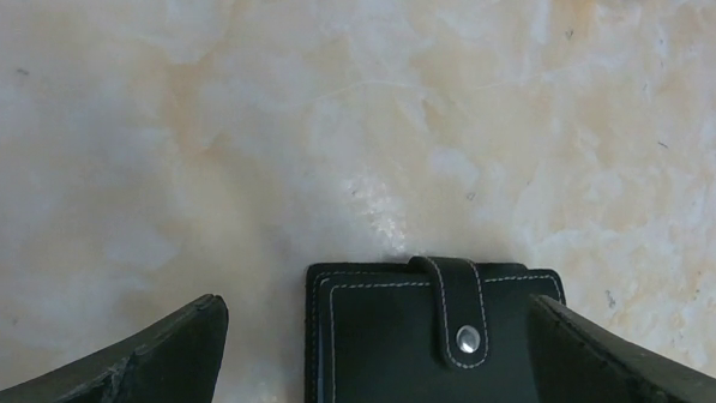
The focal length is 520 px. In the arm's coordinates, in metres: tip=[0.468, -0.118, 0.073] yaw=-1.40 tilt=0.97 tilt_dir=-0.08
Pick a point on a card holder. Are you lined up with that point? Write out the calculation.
Card holder: at (420, 379)
Spot straight below the gripper: (344, 303)
Error right in the image ~ 0.030 m
Error up in the image ~ -0.028 m
Image right, in the arm's axes = (cos(yaw), sin(yaw)) = (cos(-1.40), sin(-1.40)) = (0.170, -0.985)
Image up, in the arm's axes = (-sin(yaw), cos(yaw)) = (0.985, 0.170)
Move = error right * image right + error up * image up = 0.030 * (0.170, -0.985) + (-0.028) * (0.985, 0.170) = (-0.022, -0.034) m
New position = tip + move = (0.468, -0.118) + (-0.022, -0.034) = (0.446, -0.152) m
Length of the move = sqrt((-0.022)**2 + (-0.034)**2) = 0.040 m
Lined up (within 0.02 m)? 0.040 >= 0.02, so no
